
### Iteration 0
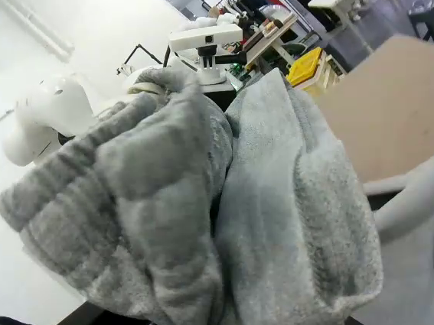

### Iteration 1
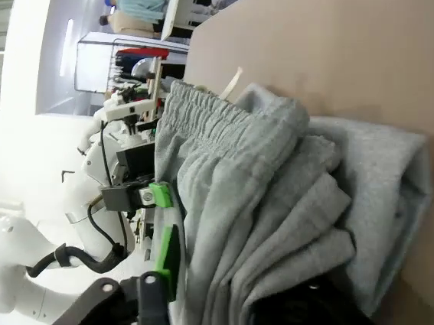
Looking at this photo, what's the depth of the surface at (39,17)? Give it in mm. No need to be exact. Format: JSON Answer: {"value_mm": 2963}
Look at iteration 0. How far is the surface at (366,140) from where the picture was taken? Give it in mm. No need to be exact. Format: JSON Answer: {"value_mm": 456}
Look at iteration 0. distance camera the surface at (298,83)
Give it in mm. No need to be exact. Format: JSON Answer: {"value_mm": 1635}
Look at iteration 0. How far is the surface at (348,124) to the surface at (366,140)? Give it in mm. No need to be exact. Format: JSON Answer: {"value_mm": 90}
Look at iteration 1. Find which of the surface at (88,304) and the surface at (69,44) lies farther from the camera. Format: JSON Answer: {"value": "surface at (69,44)"}
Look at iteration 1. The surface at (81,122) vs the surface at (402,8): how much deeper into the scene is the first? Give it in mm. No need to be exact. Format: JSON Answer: {"value_mm": 3670}
